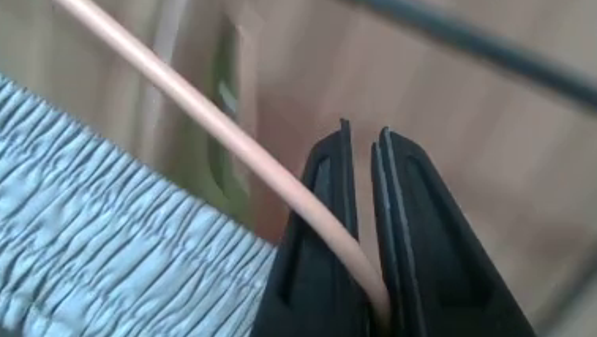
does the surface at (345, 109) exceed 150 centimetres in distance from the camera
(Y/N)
N

